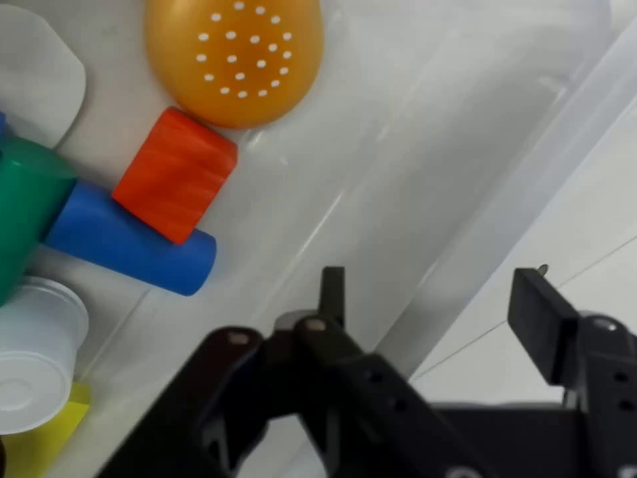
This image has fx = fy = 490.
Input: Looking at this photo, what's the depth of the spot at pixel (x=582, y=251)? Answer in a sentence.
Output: In camera coordinates, the spot at pixel (x=582, y=251) has a depth of 40.2 centimetres.
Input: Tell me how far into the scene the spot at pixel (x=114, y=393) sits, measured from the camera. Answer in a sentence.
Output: The scene depth at the spot at pixel (x=114, y=393) is 27.0 centimetres.
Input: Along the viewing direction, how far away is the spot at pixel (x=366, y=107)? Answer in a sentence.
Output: From the look of it, the spot at pixel (x=366, y=107) is 24.5 centimetres from the camera.
